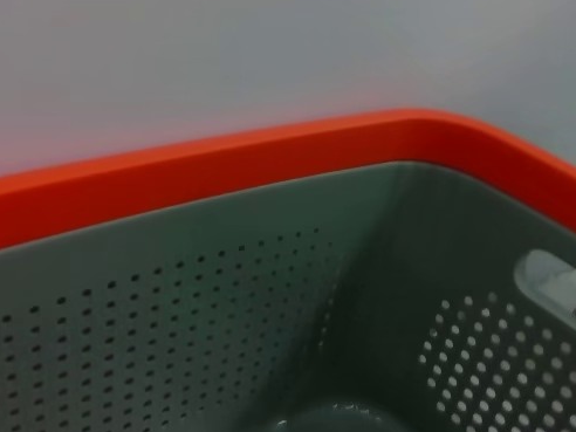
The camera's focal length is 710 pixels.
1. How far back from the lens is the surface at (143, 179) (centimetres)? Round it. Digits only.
27
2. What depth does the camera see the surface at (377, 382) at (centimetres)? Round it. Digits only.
41
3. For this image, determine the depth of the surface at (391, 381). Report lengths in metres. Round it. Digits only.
0.41
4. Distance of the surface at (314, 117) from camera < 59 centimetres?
Yes.
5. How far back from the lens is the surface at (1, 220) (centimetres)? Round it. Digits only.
24
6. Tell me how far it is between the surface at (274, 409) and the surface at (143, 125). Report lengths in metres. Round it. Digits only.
0.21
